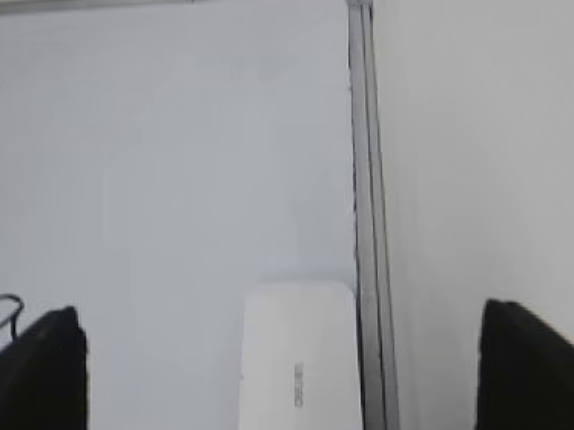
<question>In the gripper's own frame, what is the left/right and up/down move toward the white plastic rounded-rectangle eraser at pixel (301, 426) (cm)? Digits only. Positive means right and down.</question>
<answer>+1.4, +18.4</answer>
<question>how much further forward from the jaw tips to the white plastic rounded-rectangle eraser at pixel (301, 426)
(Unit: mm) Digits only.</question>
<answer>194</answer>
